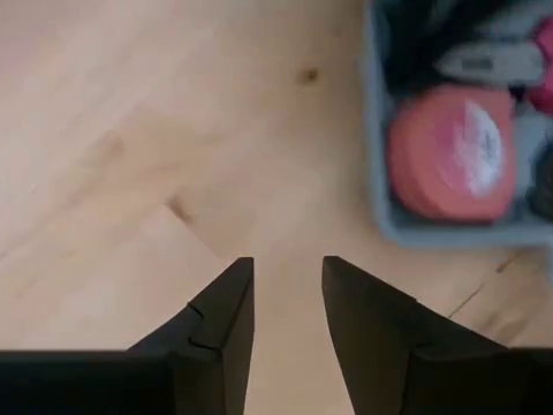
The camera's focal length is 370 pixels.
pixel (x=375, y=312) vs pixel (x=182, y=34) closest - pixel (x=375, y=312)
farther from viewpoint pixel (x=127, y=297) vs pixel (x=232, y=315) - pixel (x=127, y=297)
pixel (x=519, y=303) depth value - 21cm
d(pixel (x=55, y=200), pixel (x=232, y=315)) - 15cm
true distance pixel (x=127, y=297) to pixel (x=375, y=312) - 14cm
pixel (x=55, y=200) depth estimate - 17cm
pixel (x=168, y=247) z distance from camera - 18cm
